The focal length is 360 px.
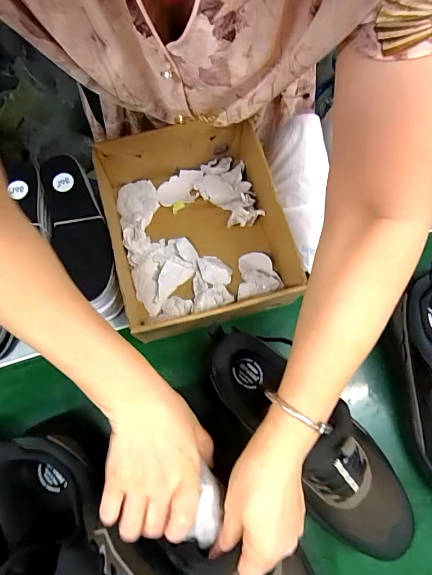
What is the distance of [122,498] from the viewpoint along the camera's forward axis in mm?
304

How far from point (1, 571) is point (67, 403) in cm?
20.7

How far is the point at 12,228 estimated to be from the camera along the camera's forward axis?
279mm

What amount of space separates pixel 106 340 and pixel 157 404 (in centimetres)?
7.2

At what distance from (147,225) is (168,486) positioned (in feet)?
1.155

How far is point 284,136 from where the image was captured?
51.8cm

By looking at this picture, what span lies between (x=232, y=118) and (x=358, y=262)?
18.6 centimetres

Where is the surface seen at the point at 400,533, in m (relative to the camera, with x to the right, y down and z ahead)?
(0.206, 0.275, 0.401)

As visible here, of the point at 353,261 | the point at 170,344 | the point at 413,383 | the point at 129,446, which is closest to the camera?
the point at 353,261

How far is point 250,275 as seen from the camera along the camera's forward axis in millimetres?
500

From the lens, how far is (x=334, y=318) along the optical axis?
281mm

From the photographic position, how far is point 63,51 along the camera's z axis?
0.812ft

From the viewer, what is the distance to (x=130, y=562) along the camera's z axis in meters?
0.370

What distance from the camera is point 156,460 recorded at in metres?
0.307

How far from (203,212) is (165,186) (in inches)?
2.78

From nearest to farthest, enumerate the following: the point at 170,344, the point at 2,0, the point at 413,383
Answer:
the point at 2,0 < the point at 413,383 < the point at 170,344

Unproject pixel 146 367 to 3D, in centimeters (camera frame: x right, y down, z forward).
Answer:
(-6.3, 7.2, 32.1)

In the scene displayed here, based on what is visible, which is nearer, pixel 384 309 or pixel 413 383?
pixel 384 309

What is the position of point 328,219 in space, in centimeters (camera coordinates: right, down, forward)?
(9.6, -5.8, 30.7)

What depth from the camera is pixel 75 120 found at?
1155 millimetres

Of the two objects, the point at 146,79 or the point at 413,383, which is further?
the point at 413,383

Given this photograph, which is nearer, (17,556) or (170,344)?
(17,556)

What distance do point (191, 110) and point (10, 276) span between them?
0.226m
